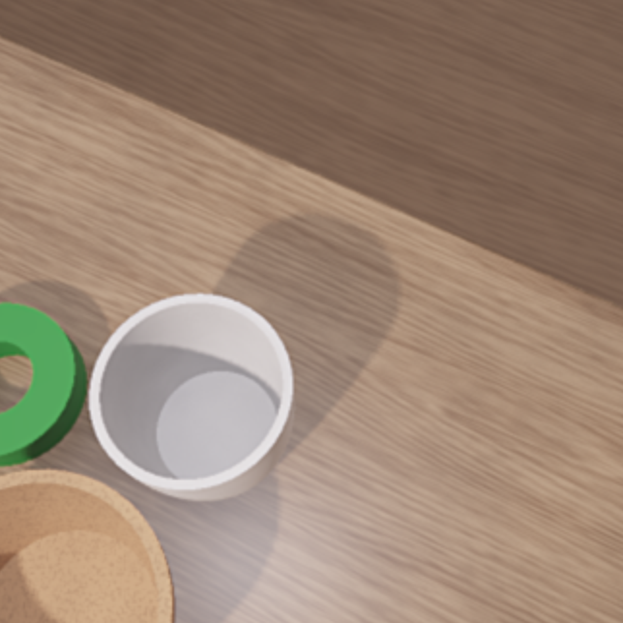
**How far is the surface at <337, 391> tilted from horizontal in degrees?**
0°

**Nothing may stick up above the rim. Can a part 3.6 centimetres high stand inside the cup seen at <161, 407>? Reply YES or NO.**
YES

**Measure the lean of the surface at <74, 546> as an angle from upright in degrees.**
90°

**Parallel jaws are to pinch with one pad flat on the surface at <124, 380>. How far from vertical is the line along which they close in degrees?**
86°

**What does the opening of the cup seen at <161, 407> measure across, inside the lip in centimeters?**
6.6 centimetres

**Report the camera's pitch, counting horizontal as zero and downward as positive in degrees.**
69°

